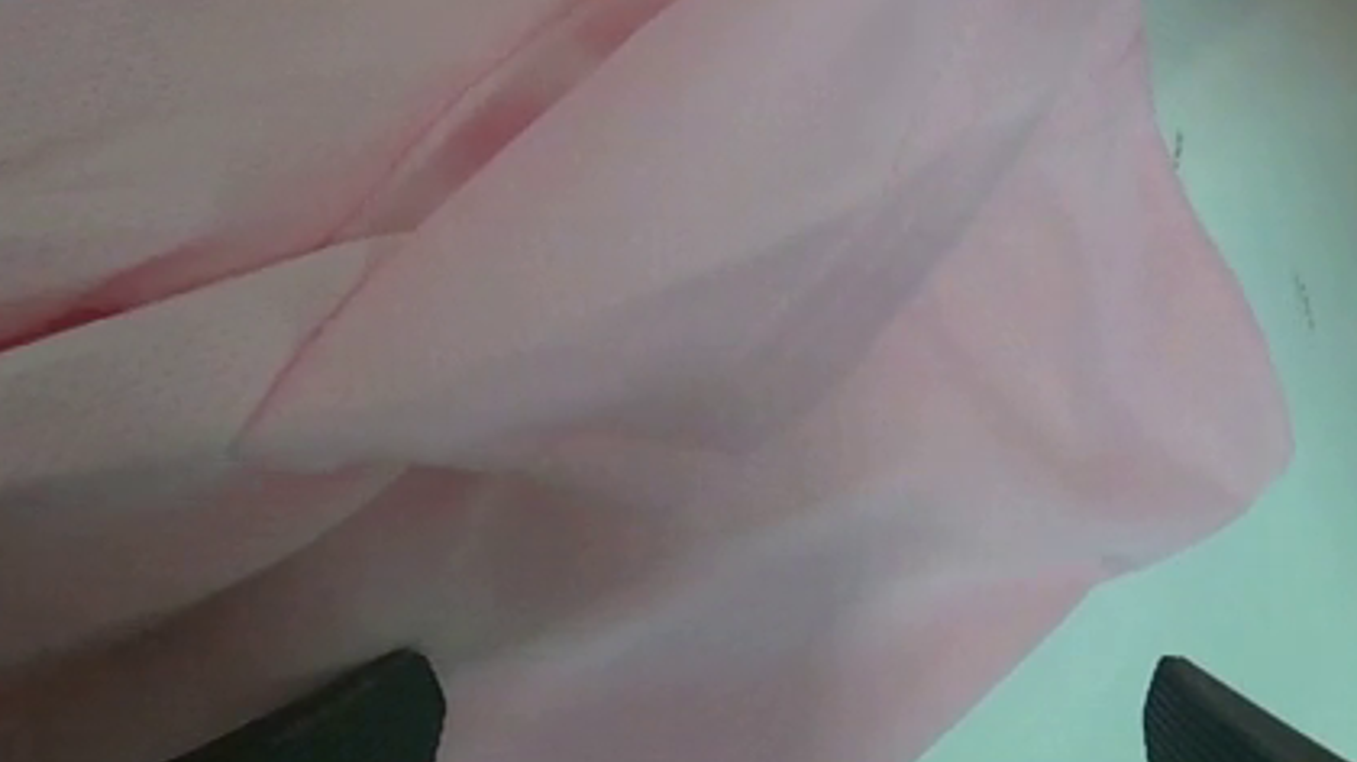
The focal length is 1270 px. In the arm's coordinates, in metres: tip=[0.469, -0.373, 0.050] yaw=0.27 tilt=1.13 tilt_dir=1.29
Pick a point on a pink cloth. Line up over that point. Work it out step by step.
Pink cloth: pixel (560, 221)
Where the gripper would land: (615, 660)
Offset right in the image ~ -0.016 m
Offset up in the image ~ 0.055 m
Image right, in the arm's axes = (cos(yaw), sin(yaw)) = (cos(0.27), sin(0.27)) = (0.964, 0.267)
Image up, in the arm's axes = (-sin(yaw), cos(yaw)) = (-0.267, 0.964)
Move = offset right * image right + offset up * image up = -0.016 * (0.964, 0.267) + 0.055 * (-0.267, 0.964) = (-0.030, 0.049) m
Goal = tip + move = (0.469, -0.373) + (-0.030, 0.049) = (0.439, -0.324) m
Distance to move = sqrt((-0.030)**2 + 0.049**2) = 0.057 m
Lined up before moving (within 0.02 m)? 0.057 >= 0.02, so no
